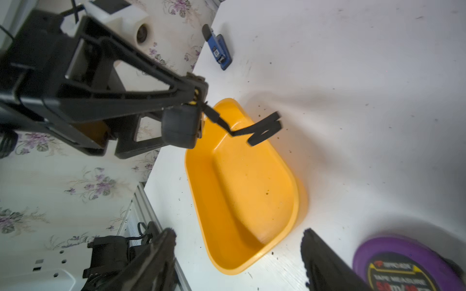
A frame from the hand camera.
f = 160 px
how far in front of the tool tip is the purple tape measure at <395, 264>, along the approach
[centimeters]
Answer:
~1.9 centimeters
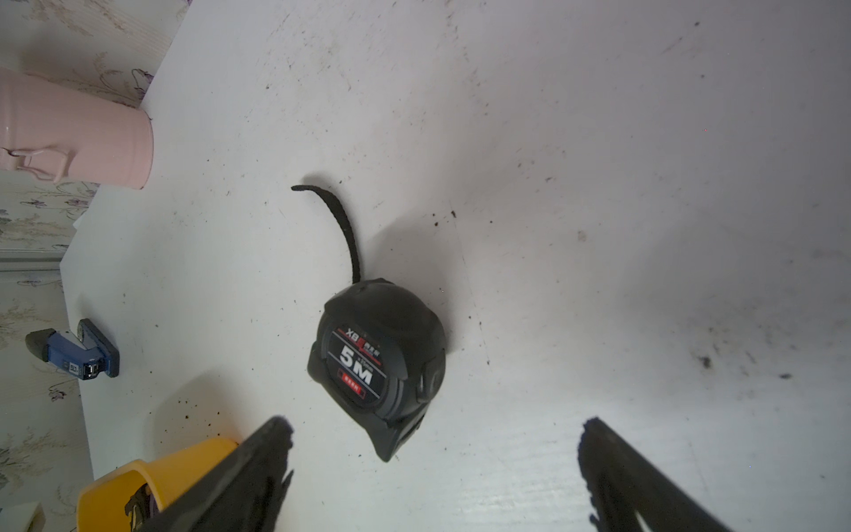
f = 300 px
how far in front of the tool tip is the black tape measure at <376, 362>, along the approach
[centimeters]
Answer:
~4.4 centimeters
